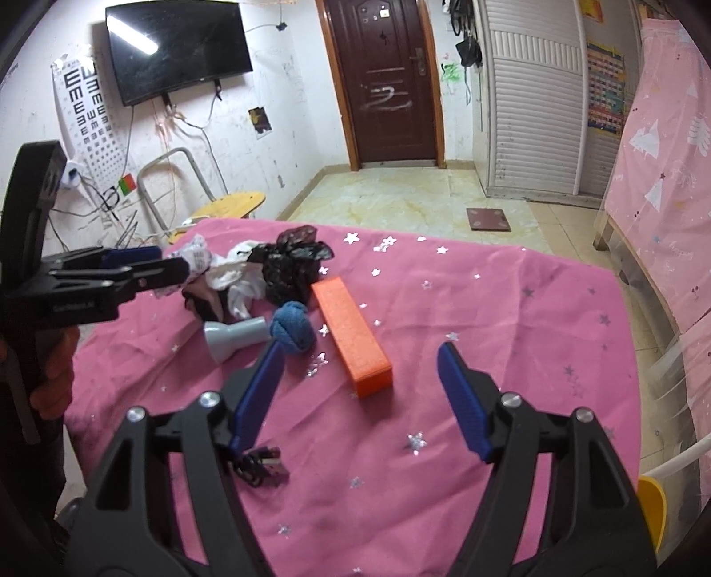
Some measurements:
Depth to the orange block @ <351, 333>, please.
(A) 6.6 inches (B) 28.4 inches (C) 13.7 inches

A

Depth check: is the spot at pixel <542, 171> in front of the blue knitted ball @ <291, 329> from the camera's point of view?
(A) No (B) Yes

A

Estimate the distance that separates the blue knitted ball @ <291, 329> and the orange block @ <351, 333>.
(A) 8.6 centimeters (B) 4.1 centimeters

B

